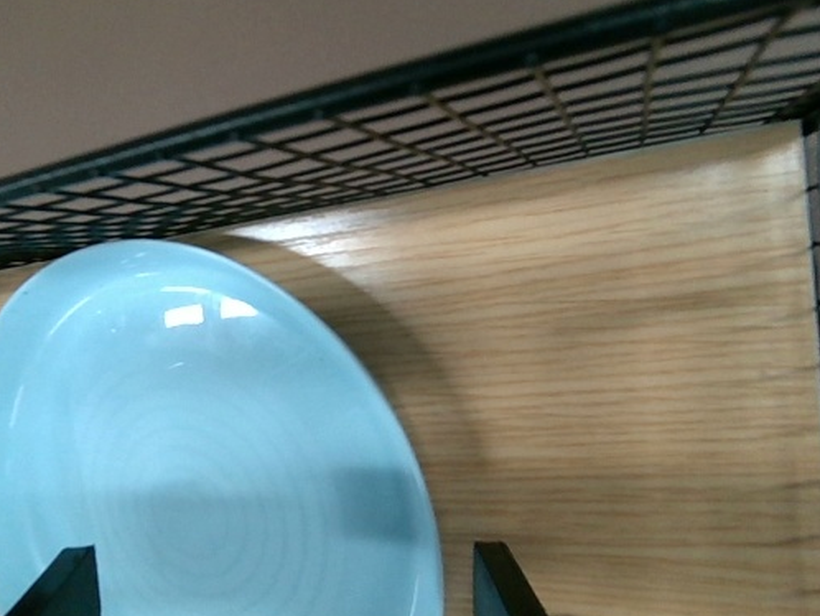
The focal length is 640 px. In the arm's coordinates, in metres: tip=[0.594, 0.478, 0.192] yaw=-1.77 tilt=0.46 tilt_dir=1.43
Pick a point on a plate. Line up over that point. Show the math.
Plate: pixel (165, 415)
Going straight down, the gripper lands at: (334, 511)
Error right in the picture ≈ -0.062 m
Error up in the picture ≈ 0.022 m
Picture right, in the arm's axes = (cos(yaw), sin(yaw)) = (cos(-1.77), sin(-1.77)) = (-0.198, -0.980)
Picture up, in the arm's axes = (-sin(yaw), cos(yaw)) = (0.980, -0.198)
Move = error right * picture right + error up * picture up = -0.062 * (-0.198, -0.980) + 0.022 * (0.980, -0.198) = (0.034, 0.056) m
Target = tip + move = (0.594, 0.478) + (0.034, 0.056) = (0.628, 0.534) m
Distance to move = sqrt(0.034^2 + 0.056^2) = 0.066 m
Lined up before the move (within 0.02 m)? 0.066 >= 0.02, so no
